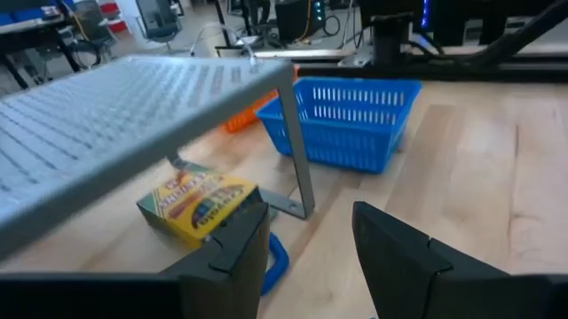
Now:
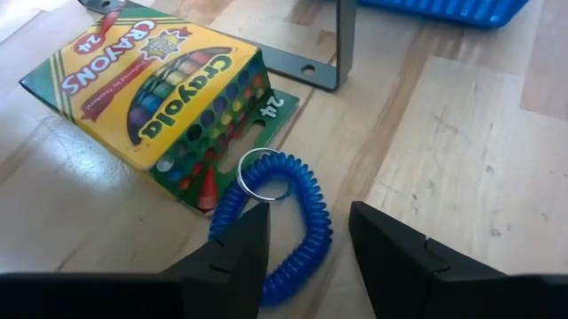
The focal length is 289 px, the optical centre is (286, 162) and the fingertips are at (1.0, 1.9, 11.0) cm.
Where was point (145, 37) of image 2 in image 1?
[201, 181]
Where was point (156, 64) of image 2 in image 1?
[206, 193]
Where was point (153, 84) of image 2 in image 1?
[204, 202]
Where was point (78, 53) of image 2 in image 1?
[167, 188]
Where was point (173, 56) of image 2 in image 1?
[214, 189]
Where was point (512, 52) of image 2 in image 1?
[386, 185]
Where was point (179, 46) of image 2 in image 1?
[218, 185]
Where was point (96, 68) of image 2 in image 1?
[176, 195]
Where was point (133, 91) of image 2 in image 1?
[194, 205]
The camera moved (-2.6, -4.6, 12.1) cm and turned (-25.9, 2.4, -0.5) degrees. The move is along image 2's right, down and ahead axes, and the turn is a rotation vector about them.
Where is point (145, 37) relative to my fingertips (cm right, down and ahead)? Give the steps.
In image 1: (201, 181)
Lens distortion: small
Corrected for the turn = (201, 181) rotated by (25.9, -2.4, 0.5) degrees = (181, 43)
Disparity in x = 181 - 145 = 36 px
Pixels from centre = 181 - 286 = -105 px
Depth = (focal length × move right - pixels from centre × move ahead) / disparity = (289 × (-2.6) - (-105) × 12.1) / 36 = (-751.4 - (-1270.5)) / 36 = 519.1 / 36 = 14.4 cm
Right of the camera = (x - centre x) × depth / focal length = (145 - 286) × 14.4 / 289 = -7.0 cm
Down from the camera = (y - centre y) × depth / focal length = (37 - 162) × 14.4 / 289 = -6.2 cm
Offset = (right, down, depth) - fingertips = (-7.0, -6.2, 14.4) - (1.0, 1.9, 11.0) = (-8.0, -8.1, 3.4) cm
Between the fingers? no
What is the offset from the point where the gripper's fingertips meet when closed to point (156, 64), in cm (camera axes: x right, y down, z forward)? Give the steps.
In image 1: (206, 193)
Lens distortion: small
Corrected for the turn = (206, 193) rotated by (25.9, -2.4, 0.5) degrees = (188, 57)
Disparity in x = 188 - 156 = 32 px
Pixels from centre = 188 - 286 = -98 px
Depth = (focal length × move right - pixels from centre × move ahead) / disparity = (289 × (-2.6) - (-98) × 12.1) / 32 = (-751.4 - (-1185.8)) / 32 = 434.4 / 32 = 13.6 cm
Right of the camera = (x - centre x) × depth / focal length = (156 - 286) × 13.6 / 289 = -6.1 cm
Down from the camera = (y - centre y) × depth / focal length = (64 - 162) × 13.6 / 289 = -4.6 cm
Offset = (right, down, depth) - fingertips = (-6.1, -4.6, 13.6) - (1.0, 1.9, 11.0) = (-7.1, -6.5, 2.6) cm
Between the fingers? no
